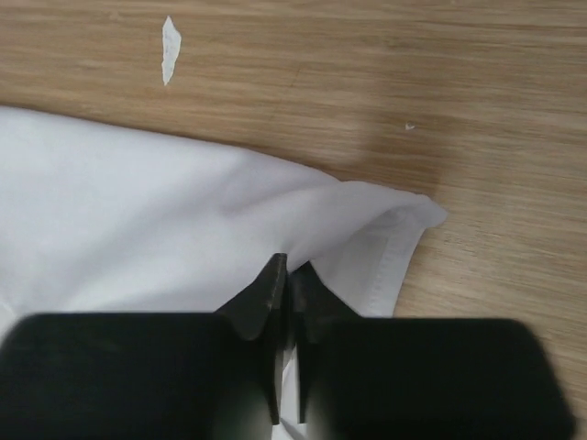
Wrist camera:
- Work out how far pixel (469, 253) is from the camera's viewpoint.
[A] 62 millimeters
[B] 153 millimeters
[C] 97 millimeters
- [B]
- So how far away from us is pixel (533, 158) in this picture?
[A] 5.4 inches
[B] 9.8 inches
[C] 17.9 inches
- [A]
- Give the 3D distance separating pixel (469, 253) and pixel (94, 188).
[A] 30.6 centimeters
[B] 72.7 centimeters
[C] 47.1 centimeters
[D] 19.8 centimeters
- [D]
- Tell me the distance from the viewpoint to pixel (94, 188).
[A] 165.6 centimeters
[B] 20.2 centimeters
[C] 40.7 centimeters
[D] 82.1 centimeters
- [B]
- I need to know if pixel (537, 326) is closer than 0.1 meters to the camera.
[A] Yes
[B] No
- [B]
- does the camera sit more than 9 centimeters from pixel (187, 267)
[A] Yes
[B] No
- [A]
